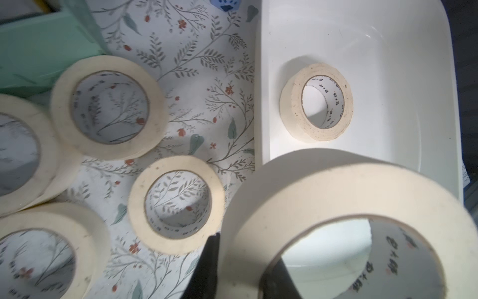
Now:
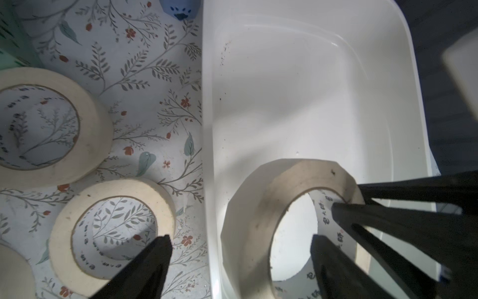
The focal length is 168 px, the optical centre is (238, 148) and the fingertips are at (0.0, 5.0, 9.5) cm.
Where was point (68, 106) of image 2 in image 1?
[133, 90]
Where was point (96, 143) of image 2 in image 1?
[161, 123]
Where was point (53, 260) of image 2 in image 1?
[132, 220]
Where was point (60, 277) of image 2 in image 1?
[137, 234]
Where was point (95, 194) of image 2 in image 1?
[162, 167]
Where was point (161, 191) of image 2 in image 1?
[211, 168]
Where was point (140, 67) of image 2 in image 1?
[191, 56]
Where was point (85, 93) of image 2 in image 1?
[152, 79]
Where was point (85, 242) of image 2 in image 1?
[150, 209]
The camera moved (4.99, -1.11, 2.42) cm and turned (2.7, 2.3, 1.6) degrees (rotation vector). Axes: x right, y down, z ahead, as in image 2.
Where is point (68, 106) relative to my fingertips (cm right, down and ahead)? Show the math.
Match in image 1: (133, 90)
Lens distortion: small
Corrected for the turn = (133, 90) rotated by (-2.7, -2.3, -1.6) degrees = (124, 100)
Shift in x = 124 - 68 = 56 px
Pixels from centre = 124 - 238 = -114 px
Depth = (focal length * move right - pixels from centre * move ahead) / shift = (168 * 4.99 - (-114) * 2.42) / 56 = (838.32 - (-275.88)) / 56 = 1114.2 / 56 = 19.9 cm
Right of the camera ≈ -20.2 cm
Down from the camera ≈ -4.7 cm
Offset = (right, down, depth) - fingertips = (-20.2, -4.7, 19.9) - (0.0, 5.0, 9.5) = (-20.2, -9.7, 10.4) cm
Between the fingers? no
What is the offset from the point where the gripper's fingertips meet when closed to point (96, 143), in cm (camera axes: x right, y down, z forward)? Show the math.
Match in image 1: (161, 123)
Lens distortion: small
Corrected for the turn = (161, 123) rotated by (-2.7, -2.3, -1.6) degrees = (153, 133)
Shift in x = 153 - 96 = 57 px
Pixels from centre = 153 - 238 = -85 px
Depth = (focal length * move right - pixels from centre * move ahead) / shift = (168 * 4.99 - (-85) * 2.42) / 57 = (838.32 - (-205.7)) / 57 = 1044.02 / 57 = 18.3 cm
Right of the camera = (x - centre x) * depth / focal length = (96 - 238) * 18.3 / 168 = -15.5 cm
Down from the camera = (y - centre y) * depth / focal length = (143 - 148) * 18.3 / 168 = -0.5 cm
Offset = (right, down, depth) - fingertips = (-15.5, -0.5, 18.3) - (0.0, 5.0, 9.5) = (-15.5, -5.5, 8.8) cm
Between the fingers? no
